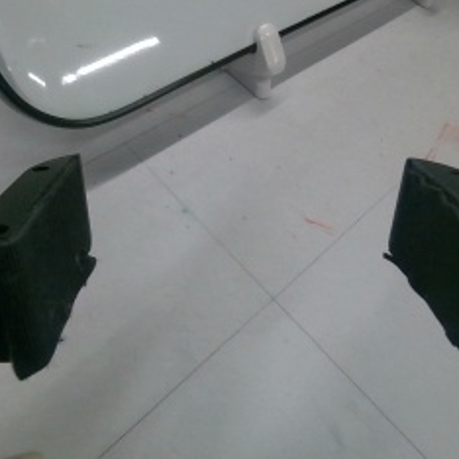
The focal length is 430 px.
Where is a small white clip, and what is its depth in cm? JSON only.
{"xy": [254, 71], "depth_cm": 20.5}
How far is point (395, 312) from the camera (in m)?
0.167
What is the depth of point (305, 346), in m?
0.153
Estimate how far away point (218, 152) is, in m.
0.193
